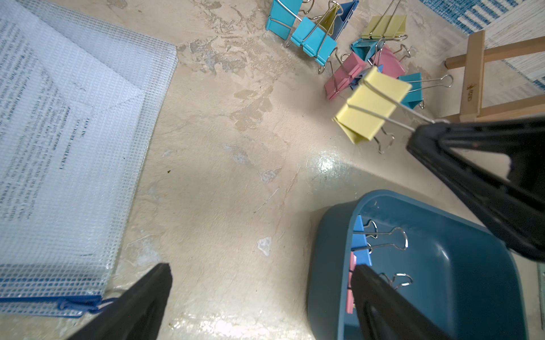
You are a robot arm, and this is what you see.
measured fingertip distance to the yellow binder clip at (387, 26) - 14.2 in
measured fingertip distance to the pink clip at (352, 65) - 9.2 in
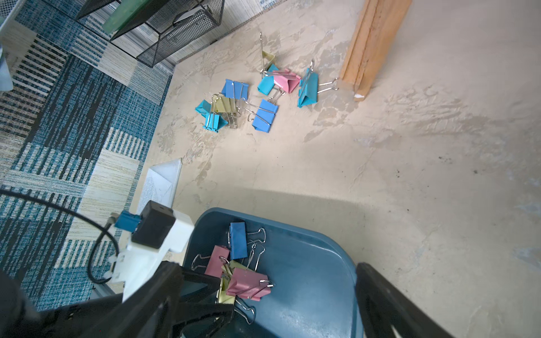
measured fingertip distance to the pink clip at (217, 265) - 9.1 in
measured fingertip distance to the teal binder clip at (203, 108) - 15.5 in
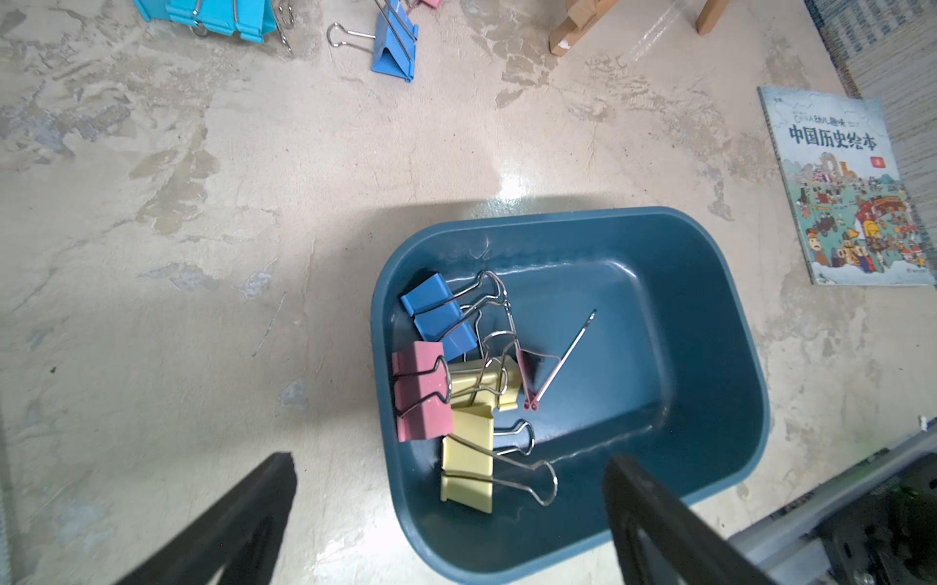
measured fingertip distance to the blue binder clip at (395, 47) - 10.5 in
measured fingertip distance to the pink clip at (417, 364) - 3.6 in
